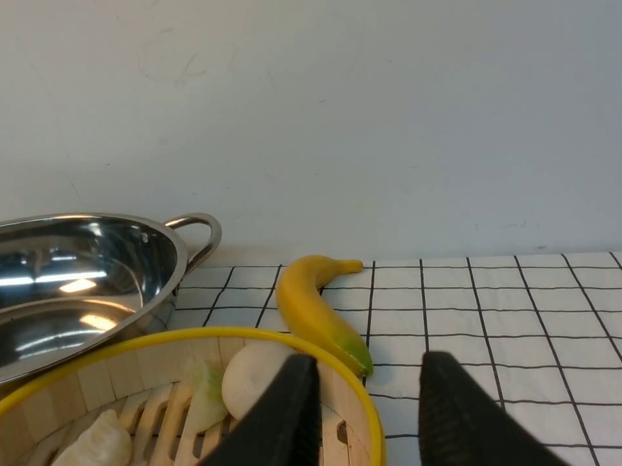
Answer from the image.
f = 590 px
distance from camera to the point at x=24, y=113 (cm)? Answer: 57.4 centimetres
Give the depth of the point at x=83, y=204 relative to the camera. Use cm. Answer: 60.7 centimetres
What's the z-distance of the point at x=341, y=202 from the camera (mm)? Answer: 583 millimetres
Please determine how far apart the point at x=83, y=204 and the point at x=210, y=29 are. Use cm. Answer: 21.9 centimetres
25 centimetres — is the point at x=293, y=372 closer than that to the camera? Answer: yep
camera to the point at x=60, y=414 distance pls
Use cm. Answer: 36.6 centimetres
